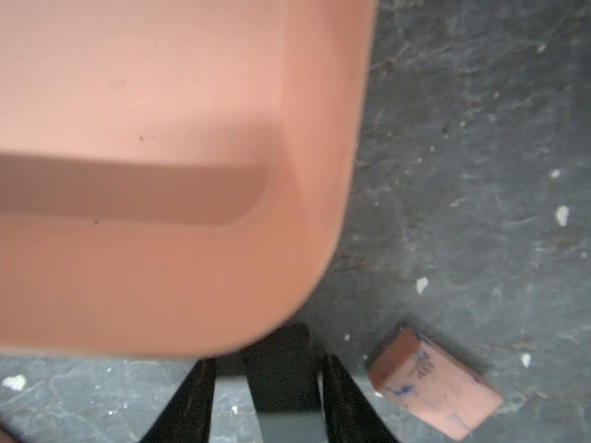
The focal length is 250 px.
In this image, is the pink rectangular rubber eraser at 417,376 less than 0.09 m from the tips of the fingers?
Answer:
yes
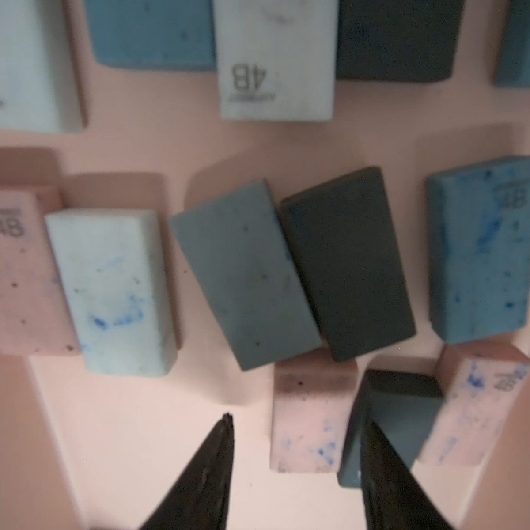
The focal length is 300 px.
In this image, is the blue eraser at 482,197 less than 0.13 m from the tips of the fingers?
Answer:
yes
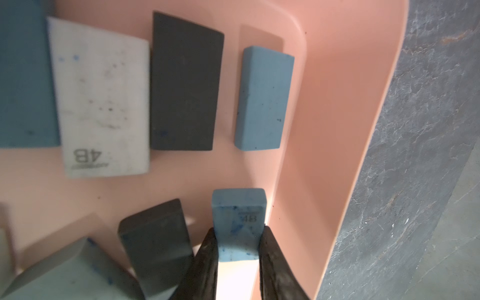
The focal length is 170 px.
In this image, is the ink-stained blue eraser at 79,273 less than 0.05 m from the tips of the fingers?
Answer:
no
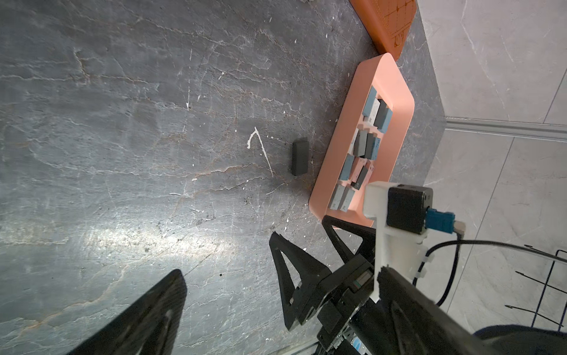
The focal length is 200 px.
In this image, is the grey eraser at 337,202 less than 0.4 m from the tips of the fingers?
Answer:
yes
